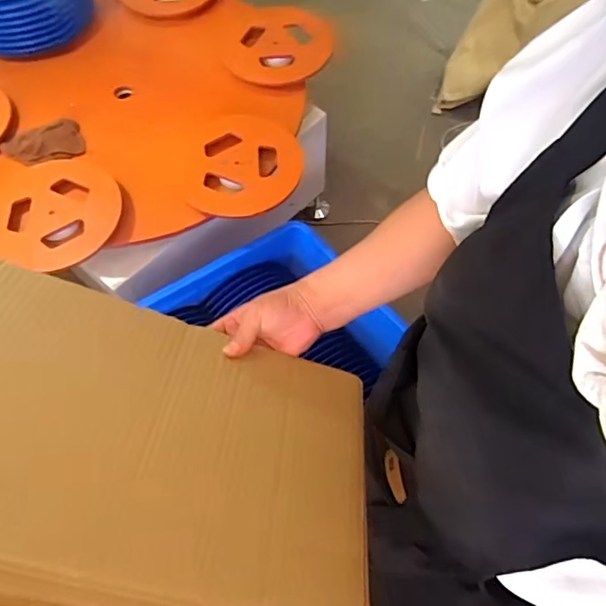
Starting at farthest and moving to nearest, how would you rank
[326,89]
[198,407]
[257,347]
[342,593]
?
[326,89], [257,347], [198,407], [342,593]

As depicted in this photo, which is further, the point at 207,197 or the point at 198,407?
the point at 207,197

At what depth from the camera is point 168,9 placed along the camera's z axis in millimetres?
1356

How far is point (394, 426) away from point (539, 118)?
32.3cm

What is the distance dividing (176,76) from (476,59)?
1.087 metres

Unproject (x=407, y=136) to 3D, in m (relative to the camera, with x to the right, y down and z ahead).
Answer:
(0.376, -0.596, 1.893)

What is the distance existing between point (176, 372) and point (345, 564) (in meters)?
0.226

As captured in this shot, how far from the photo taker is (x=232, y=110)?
46.52 inches

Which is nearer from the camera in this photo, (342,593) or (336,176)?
(342,593)

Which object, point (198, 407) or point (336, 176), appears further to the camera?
point (336, 176)

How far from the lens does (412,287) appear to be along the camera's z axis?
513 millimetres

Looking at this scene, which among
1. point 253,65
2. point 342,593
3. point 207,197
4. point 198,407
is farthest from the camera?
point 253,65

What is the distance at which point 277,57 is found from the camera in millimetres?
1276

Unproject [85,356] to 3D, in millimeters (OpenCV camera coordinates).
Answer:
(-196, 48, 476)

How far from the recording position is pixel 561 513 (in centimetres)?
25.7

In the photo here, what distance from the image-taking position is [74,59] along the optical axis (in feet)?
4.279

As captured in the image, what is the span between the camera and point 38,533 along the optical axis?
366mm

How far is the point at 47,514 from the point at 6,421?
83 mm

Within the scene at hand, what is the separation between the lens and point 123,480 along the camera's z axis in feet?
1.362

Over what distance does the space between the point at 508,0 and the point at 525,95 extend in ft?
5.496

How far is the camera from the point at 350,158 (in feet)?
5.823

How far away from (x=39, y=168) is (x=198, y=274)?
409 mm

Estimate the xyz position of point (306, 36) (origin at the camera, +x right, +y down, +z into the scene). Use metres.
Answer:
(0.008, -0.661, 1.312)
